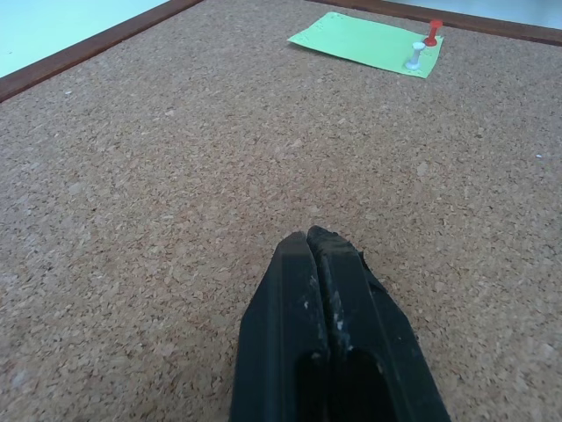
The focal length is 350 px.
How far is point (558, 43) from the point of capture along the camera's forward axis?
19.3 cm

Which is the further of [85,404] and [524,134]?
[524,134]

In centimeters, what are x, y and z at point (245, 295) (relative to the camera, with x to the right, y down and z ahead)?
(-1.0, 2.4, 9.8)

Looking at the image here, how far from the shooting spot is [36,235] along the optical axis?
0.113m

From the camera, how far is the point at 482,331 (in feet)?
0.296

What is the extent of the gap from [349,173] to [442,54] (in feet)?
0.373

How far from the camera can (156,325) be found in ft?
0.305

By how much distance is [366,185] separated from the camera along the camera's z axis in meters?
0.125

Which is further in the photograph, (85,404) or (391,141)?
(391,141)

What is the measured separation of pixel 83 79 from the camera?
177 mm

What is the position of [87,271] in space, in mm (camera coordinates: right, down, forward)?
(-59, 18, 104)

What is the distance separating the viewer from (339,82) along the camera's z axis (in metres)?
0.170

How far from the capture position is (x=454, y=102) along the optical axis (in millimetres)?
158

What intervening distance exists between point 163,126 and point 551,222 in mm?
150

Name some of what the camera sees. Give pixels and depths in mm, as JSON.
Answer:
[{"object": "white pushpin", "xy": [413, 54], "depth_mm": 179}, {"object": "red pushpin", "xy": [433, 31], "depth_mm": 188}]

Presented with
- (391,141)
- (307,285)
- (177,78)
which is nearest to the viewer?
(307,285)

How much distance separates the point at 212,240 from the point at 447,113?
117 mm

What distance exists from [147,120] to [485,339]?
14.9 cm
